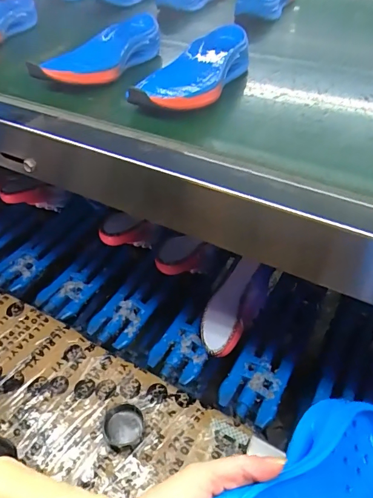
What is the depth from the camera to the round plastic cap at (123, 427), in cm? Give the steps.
Edges: (123, 403), (123, 449)
True size parallel to the image plane ≈ 6.7 cm
Apparent size = 449 - 403 = 46 px
Focal length ≈ 400 px
Depth = focal length * true size / apparent size = 400 * 6.7 / 46 = 58.3 cm
